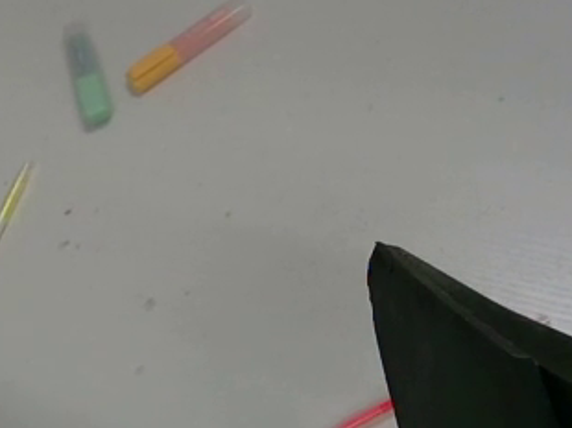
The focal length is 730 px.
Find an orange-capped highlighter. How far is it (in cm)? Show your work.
Pixel: (231, 13)
Edges: (129, 84), (247, 5)
Size in the image = √((247 − 129)² + (84 − 5)²) = 142 px
Real size ≈ 11.9 cm
Depth = focal length × real size / size in the image = 730 × 11.9 / 142 = 61.2 cm
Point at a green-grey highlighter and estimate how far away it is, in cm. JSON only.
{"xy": [93, 96], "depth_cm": 60.8}
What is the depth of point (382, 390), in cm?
42.3
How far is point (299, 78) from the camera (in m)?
0.56
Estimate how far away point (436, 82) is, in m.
0.52
